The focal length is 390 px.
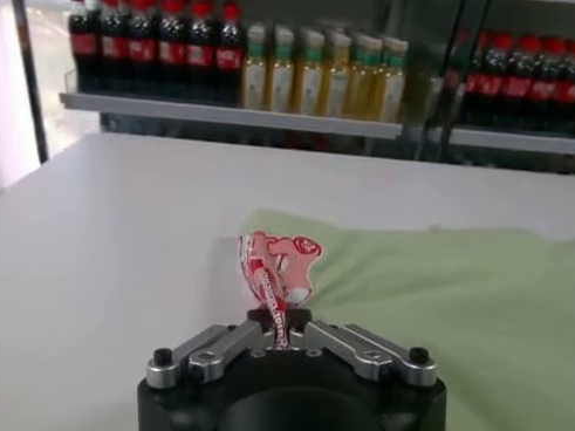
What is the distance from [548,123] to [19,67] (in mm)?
1913

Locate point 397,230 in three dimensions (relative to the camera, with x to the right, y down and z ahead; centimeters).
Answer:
(10.1, 1.4, 36.6)

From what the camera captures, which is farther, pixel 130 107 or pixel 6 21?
pixel 6 21

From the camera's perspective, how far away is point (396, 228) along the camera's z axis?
36.9cm

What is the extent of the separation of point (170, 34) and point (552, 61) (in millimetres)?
989

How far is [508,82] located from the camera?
42.58 inches

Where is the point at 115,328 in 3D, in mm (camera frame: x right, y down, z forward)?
(-99, 65, 212)

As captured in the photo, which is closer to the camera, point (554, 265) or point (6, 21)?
point (554, 265)

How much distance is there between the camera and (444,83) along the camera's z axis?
951 mm

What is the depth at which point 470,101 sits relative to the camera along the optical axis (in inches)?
43.14

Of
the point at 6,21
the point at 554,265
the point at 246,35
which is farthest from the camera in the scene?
the point at 6,21

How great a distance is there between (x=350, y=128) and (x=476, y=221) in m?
0.701

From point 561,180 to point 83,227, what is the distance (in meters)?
0.598

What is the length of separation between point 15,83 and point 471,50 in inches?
66.73

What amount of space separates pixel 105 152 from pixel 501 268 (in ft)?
1.372

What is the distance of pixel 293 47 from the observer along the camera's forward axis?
3.440ft

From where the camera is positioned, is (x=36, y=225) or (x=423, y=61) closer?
(x=36, y=225)

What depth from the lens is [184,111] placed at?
1.004 metres

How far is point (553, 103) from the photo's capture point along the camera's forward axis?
1115 millimetres

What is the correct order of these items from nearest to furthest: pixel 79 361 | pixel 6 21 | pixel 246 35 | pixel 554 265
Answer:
pixel 79 361 < pixel 554 265 < pixel 246 35 < pixel 6 21

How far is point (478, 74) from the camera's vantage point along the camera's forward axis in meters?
1.060

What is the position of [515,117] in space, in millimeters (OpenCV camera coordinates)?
(631, -271, 1129)

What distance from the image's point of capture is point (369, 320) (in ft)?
0.861
